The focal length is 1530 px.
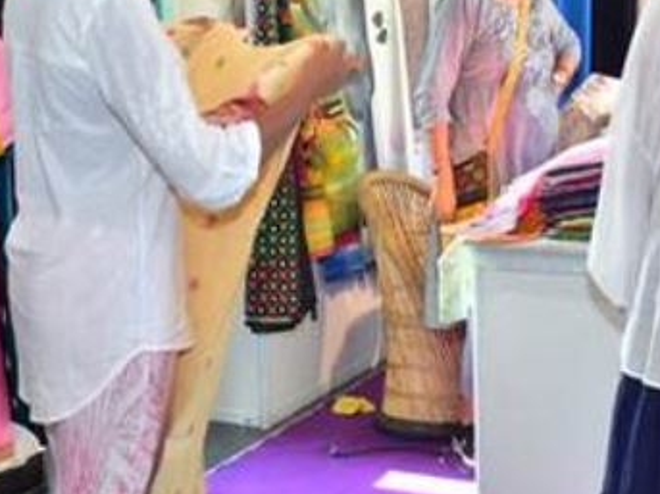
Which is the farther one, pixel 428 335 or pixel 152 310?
pixel 428 335

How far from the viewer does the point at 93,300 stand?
215 cm

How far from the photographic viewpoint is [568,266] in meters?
3.16

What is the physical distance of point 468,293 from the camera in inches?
146

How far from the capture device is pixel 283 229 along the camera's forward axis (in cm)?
407

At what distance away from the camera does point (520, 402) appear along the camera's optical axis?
10.7ft

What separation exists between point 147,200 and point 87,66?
0.21m

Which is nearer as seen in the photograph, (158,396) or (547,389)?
(158,396)

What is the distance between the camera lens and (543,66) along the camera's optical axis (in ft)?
13.7

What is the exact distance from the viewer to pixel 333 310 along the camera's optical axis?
4.82m

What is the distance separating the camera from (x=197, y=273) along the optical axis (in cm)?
235

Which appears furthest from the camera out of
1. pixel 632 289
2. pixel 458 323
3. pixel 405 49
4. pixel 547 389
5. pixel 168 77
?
pixel 405 49

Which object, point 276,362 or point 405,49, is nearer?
point 276,362

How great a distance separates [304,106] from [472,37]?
1809 millimetres

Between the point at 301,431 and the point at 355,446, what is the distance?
0.79 ft

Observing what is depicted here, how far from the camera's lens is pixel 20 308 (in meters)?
2.22

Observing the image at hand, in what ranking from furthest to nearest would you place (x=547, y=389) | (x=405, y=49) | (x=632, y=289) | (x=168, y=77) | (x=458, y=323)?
(x=405, y=49)
(x=458, y=323)
(x=547, y=389)
(x=632, y=289)
(x=168, y=77)

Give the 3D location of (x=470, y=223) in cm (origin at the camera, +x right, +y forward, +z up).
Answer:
(31, 338, 5)

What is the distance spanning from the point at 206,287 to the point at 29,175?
1.10ft

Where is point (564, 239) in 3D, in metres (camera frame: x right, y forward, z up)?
(0.49, 3.18, 0.02)

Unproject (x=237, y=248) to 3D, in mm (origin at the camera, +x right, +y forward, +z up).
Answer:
(-142, 2378, -3)

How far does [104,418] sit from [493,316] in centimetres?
126

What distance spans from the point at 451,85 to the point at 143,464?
2044mm
